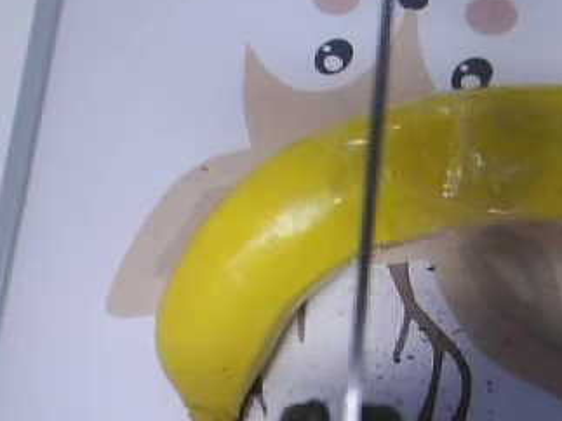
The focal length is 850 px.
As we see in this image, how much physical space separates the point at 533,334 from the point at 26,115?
15.3 centimetres

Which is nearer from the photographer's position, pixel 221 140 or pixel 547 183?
pixel 547 183

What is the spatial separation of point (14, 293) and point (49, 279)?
1.1 cm

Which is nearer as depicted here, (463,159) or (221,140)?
(463,159)

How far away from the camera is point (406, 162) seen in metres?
0.193

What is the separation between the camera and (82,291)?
242 mm

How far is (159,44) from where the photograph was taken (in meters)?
0.243

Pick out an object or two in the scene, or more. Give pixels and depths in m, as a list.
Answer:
- blade (373, 147): 0.195 m

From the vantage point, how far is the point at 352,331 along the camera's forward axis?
0.225m

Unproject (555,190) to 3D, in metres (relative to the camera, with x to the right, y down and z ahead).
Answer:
(0.062, -0.005, 0.190)

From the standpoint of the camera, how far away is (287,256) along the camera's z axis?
20.0cm

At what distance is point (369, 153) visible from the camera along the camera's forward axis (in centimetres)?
19.5

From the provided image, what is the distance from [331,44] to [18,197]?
0.099 metres

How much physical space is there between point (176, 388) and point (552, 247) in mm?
103

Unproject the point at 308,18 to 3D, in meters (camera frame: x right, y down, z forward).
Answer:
(0.008, -0.052, 0.235)

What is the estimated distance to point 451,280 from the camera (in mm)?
222

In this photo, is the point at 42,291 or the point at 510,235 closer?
the point at 510,235

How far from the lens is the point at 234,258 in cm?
20.2
